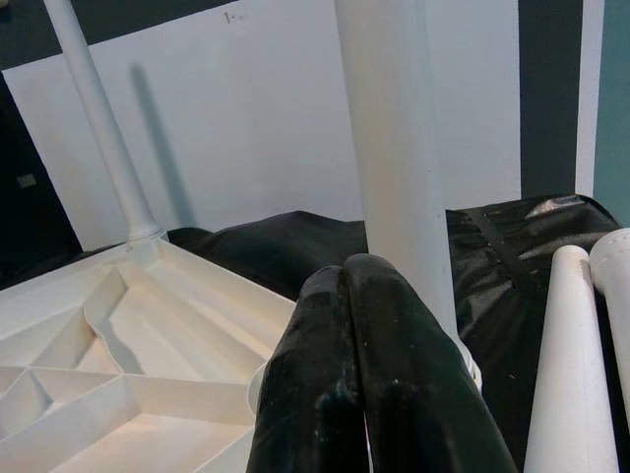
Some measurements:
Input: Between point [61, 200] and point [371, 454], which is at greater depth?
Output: point [61, 200]
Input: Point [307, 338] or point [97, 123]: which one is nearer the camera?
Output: point [307, 338]
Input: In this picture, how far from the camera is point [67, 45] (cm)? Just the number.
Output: 47.2
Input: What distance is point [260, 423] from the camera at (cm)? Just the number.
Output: 6.1
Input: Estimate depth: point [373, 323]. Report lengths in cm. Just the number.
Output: 6.6
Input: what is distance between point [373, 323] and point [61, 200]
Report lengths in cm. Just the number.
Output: 88.7
